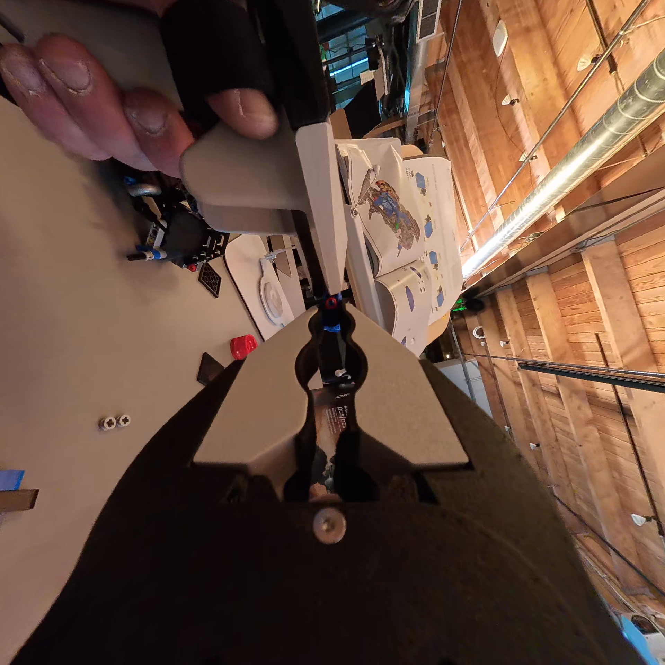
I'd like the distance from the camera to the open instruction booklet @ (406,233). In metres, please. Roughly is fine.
0.42 m
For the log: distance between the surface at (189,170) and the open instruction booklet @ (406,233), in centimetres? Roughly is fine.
36 cm
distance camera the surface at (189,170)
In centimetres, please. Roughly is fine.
10 cm
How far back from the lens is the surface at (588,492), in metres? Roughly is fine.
4.36 m
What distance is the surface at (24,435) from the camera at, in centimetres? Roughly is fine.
13 cm
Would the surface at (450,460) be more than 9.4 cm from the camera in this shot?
No
